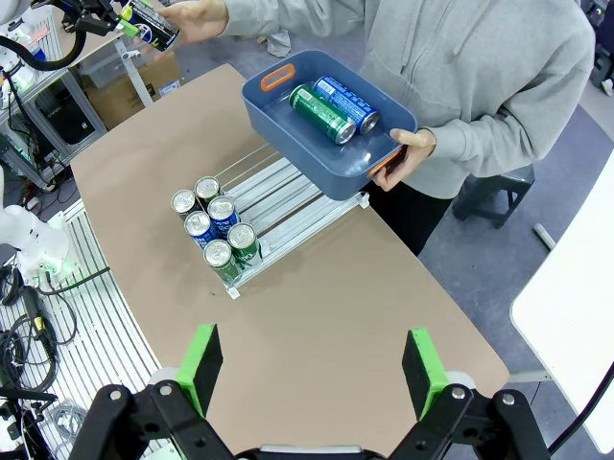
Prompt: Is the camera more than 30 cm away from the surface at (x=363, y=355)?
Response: yes

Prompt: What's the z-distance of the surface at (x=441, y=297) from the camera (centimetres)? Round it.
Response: approx. 72 cm

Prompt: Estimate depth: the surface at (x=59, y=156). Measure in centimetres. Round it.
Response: approx. 170 cm

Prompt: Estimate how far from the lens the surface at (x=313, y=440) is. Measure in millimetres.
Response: approx. 612 mm

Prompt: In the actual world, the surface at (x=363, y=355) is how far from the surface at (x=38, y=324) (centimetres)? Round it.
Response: approx. 90 cm

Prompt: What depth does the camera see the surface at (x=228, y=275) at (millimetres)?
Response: approx. 667 mm

